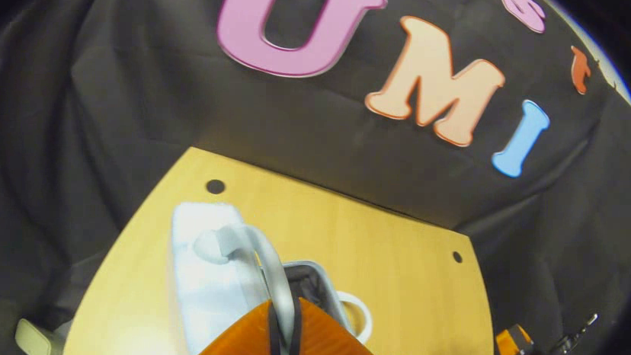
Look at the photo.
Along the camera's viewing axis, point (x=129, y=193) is 28.7 inches out.
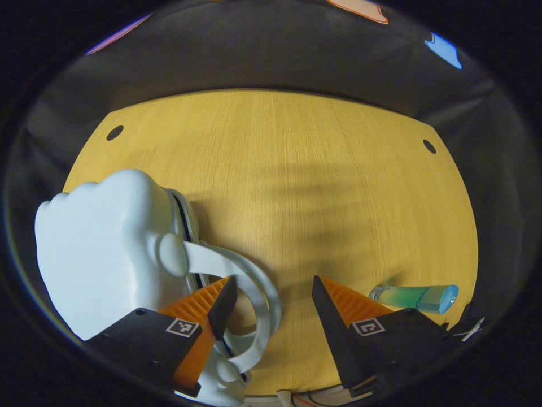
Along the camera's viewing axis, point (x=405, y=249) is 9.2 inches out.
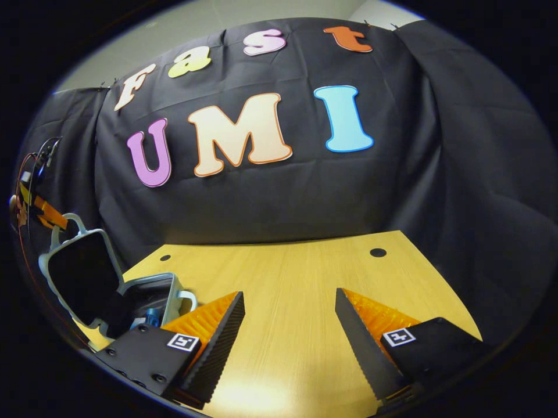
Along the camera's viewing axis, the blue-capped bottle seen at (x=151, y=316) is 11.0 inches out.
